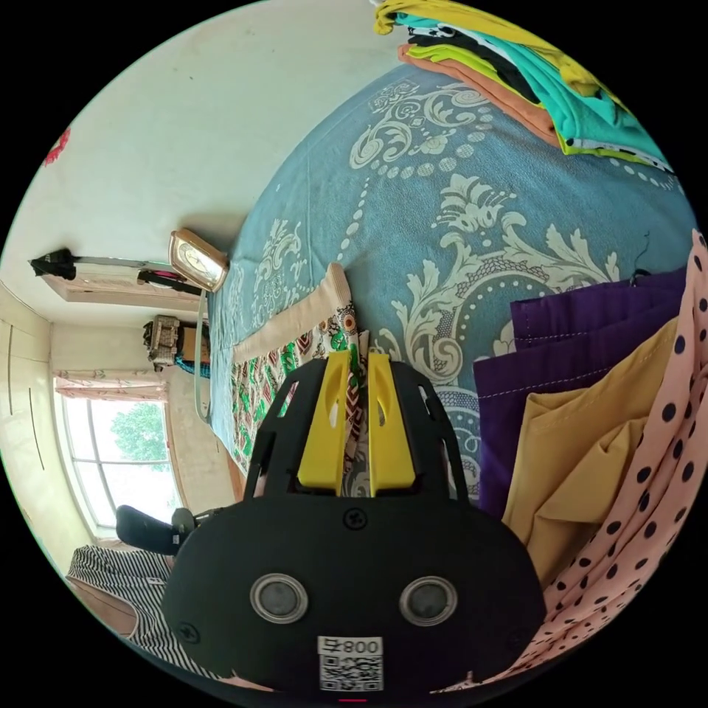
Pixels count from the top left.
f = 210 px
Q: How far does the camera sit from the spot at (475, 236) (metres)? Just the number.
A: 0.135
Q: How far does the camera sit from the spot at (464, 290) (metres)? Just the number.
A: 0.144
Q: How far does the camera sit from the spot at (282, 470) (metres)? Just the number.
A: 0.060
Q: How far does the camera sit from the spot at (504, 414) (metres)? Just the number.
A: 0.105
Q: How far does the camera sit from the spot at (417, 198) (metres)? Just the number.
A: 0.173
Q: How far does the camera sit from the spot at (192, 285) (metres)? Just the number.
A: 1.173
